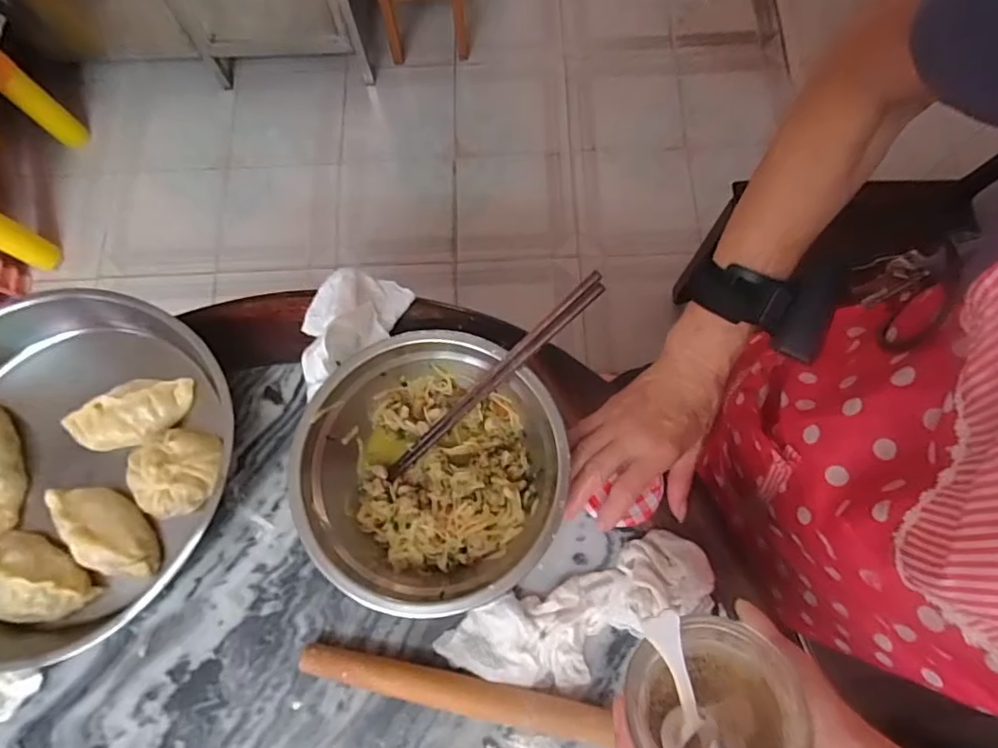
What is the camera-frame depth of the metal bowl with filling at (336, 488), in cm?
45.1
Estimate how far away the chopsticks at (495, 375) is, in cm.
44.5
